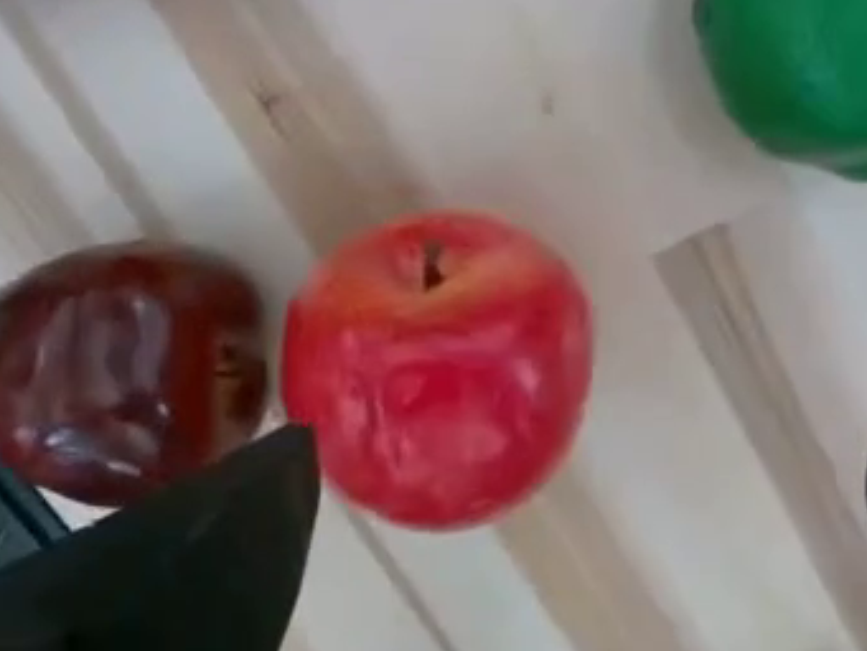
the red apple at <441, 344> observed depth - 18 cm
the red apple at <441, 344> width (real) - 8 cm
